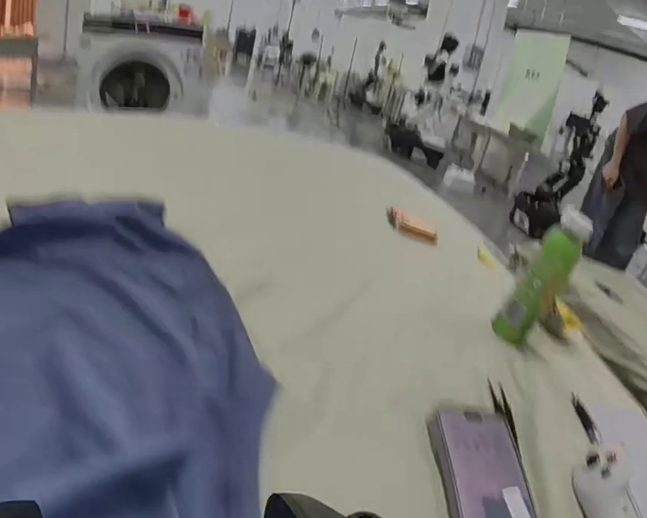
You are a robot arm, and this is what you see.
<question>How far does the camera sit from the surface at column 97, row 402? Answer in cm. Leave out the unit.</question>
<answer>22.5</answer>
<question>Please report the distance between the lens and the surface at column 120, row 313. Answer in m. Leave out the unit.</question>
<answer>0.307</answer>
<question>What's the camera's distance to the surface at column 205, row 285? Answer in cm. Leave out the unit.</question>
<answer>37.1</answer>
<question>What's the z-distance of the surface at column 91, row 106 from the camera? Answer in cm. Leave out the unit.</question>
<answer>181.7</answer>
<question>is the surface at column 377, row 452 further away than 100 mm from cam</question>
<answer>Yes</answer>
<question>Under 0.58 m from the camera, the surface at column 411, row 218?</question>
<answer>No</answer>
